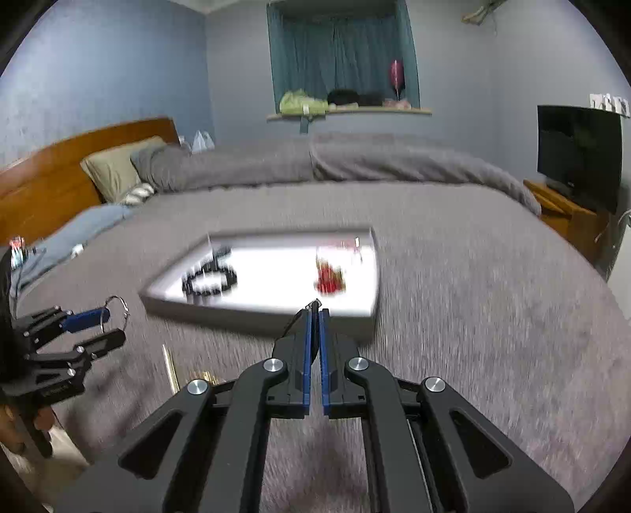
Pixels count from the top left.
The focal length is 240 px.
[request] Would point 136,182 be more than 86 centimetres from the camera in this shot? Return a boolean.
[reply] True
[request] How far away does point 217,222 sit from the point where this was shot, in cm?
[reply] 58.4 centimetres.
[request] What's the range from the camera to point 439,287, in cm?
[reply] 25.7 centimetres.
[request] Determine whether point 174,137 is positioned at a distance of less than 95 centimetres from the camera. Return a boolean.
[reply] False
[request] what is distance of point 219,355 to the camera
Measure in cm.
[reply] 20.9 centimetres from the camera.
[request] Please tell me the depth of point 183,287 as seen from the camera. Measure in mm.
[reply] Looks like 312 millimetres.
